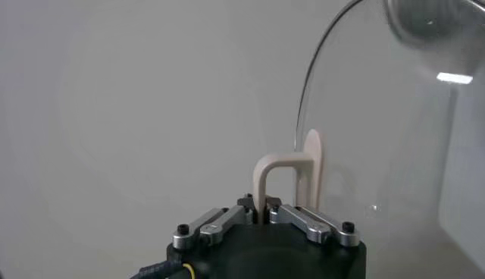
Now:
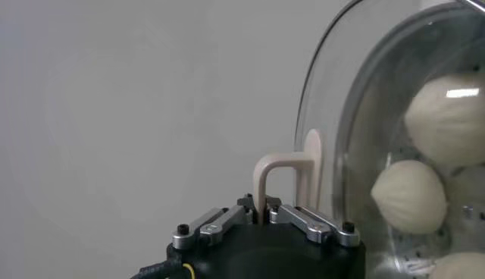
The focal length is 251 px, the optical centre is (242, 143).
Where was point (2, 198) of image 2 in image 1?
[73, 60]
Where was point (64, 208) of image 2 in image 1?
[123, 62]
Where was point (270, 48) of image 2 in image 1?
out of view
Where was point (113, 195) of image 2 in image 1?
[162, 42]
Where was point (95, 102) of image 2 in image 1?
out of view
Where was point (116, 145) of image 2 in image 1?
out of view
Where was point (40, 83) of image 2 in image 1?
out of view
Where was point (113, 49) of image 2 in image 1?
out of view
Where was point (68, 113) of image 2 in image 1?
out of view
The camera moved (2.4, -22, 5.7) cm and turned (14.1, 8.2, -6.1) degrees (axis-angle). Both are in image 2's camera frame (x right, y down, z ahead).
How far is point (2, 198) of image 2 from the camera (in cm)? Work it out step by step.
In image 1: (73, 60)
Lens distortion: small
Without the rotation = (73, 60) rotated by (-14.1, -8.2, 6.1) degrees = (35, 99)
Disparity in y = 99 − 198 = -99 px
Pixels from centre = 99 − 143 = -44 px
Depth = (focal length × move down − pixels from centre × move ahead) ÷ disparity = (251 × (-22) − (-44) × 5.7) ÷ (-99) = (-5522 − (-250.8)) ÷ (-99) = -5271.2 ÷ (-99) = 53.2 cm
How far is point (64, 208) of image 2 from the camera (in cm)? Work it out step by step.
In image 1: (123, 62)
Lens distortion: small
Without the rotation = (123, 62) rotated by (-14.1, -8.2, 6.1) degrees = (90, 109)
Disparity in y = 109 − 208 = -99 px
Pixels from centre = 109 − 143 = -34 px
Depth = (focal length × move down − pixels from centre × move ahead) ÷ disparity = (251 × (-22) − (-34) × 5.7) ÷ (-99) = (-5522 − (-193.8)) ÷ (-99) = -5328.2 ÷ (-99) = 53.8 cm
